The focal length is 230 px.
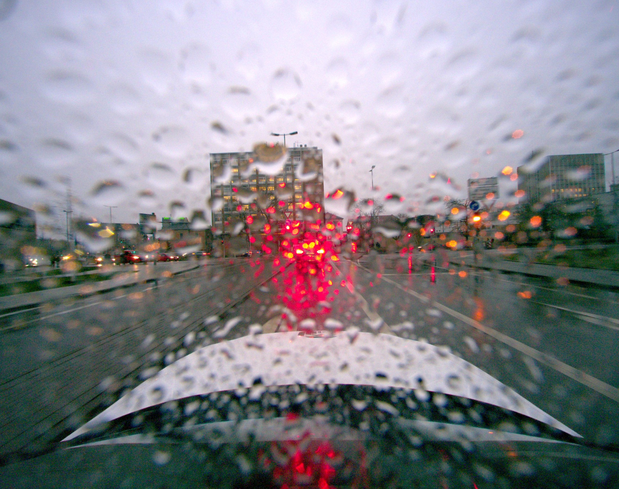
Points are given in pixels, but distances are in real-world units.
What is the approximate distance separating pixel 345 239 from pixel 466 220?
10.1m

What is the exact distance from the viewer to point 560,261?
11938mm

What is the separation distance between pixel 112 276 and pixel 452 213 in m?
23.0

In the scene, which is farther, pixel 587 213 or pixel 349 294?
pixel 587 213

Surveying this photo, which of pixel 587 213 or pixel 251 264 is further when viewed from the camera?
pixel 587 213

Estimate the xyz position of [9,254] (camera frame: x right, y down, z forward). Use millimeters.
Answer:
(-32737, 1168, 24953)

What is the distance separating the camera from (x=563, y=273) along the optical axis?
9.09m

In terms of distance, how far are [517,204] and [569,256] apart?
377cm

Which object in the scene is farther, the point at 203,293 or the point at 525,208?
the point at 525,208

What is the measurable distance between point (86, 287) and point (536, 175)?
23.4 meters

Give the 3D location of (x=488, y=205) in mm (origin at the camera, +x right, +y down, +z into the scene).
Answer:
(10681, -2254, 14169)

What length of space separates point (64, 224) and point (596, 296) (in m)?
22.4

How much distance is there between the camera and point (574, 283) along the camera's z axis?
800 centimetres

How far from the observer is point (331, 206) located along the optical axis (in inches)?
878

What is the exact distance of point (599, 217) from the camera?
5346cm

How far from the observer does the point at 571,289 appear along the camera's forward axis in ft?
22.8

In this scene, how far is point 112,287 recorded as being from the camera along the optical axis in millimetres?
9656

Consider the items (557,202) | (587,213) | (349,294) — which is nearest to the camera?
(557,202)

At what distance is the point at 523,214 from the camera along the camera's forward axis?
1335 centimetres

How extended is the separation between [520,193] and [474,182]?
234 cm

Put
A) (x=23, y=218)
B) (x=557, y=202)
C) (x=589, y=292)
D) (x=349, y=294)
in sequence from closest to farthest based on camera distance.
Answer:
1. (x=589, y=292)
2. (x=557, y=202)
3. (x=349, y=294)
4. (x=23, y=218)

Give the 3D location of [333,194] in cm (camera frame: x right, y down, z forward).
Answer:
(218, -515, 2511)

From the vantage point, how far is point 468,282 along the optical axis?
14.6m
